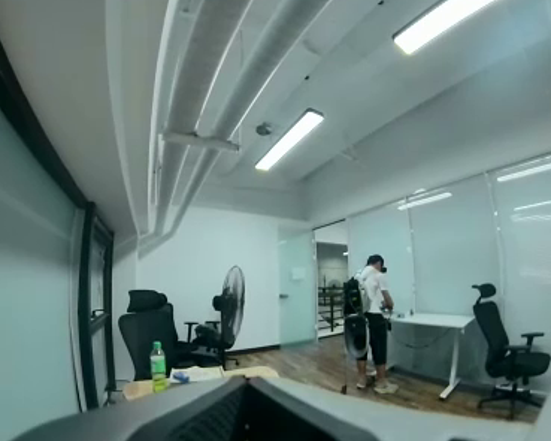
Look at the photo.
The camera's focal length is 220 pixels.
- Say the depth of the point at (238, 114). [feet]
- 3.3ft
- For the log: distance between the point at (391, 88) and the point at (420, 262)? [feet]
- 6.8ft
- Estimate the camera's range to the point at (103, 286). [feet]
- 5.8ft
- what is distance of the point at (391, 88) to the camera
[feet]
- 7.9ft
